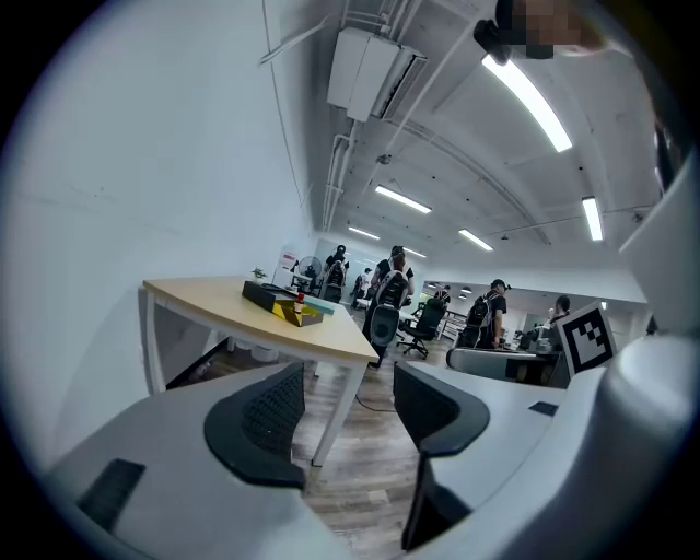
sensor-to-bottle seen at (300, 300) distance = 0.80 m
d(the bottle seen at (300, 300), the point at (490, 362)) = 0.78 m
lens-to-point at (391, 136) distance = 2.40 m
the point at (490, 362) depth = 0.13 m
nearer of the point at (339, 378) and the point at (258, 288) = the point at (258, 288)
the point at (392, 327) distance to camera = 1.91 m
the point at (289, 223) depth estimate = 2.71 m
